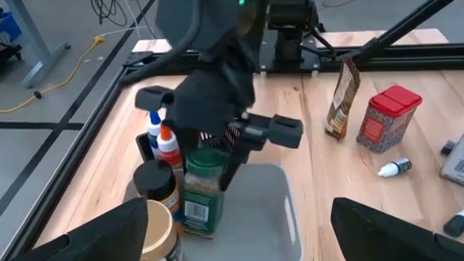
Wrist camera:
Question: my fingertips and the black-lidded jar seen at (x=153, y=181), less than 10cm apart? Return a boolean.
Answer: False

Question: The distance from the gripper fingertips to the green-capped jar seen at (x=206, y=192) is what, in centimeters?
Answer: About 22.6cm

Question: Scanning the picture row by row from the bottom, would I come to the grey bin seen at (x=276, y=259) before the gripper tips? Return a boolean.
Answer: True

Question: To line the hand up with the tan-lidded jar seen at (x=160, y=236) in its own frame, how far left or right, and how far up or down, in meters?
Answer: Left: 0.061m and down: 0.103m

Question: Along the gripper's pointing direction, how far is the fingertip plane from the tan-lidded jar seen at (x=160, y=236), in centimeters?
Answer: About 13.6cm

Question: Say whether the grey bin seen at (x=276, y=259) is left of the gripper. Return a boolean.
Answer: False

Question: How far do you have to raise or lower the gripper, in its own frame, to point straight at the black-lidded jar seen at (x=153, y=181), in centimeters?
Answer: Down: 7.4cm

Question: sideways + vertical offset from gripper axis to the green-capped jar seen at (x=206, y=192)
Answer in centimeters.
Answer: Left: 2.1cm and down: 9.1cm

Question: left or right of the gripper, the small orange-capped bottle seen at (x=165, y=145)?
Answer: Left

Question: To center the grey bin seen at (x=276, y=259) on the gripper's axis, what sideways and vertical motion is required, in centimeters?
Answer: Right: 6.3cm and down: 18.0cm

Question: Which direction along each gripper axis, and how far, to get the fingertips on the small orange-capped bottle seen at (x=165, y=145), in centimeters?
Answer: Left: 7.6cm, down: 5.5cm and forward: 27.1cm

